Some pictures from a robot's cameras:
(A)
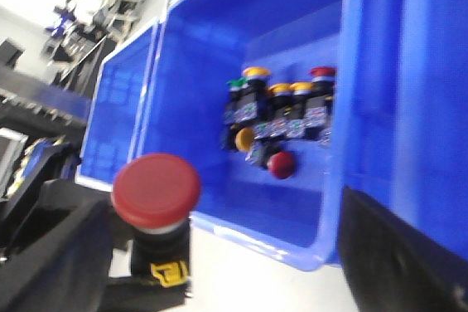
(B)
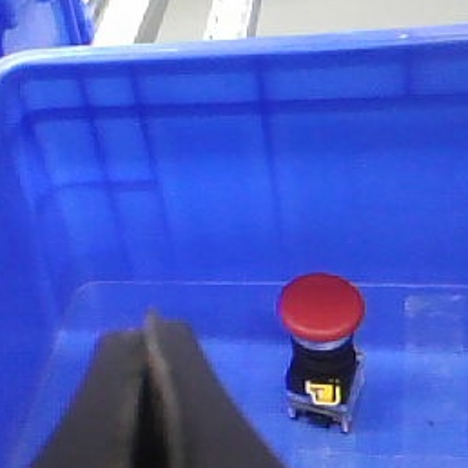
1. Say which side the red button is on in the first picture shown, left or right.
left
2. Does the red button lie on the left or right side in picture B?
right
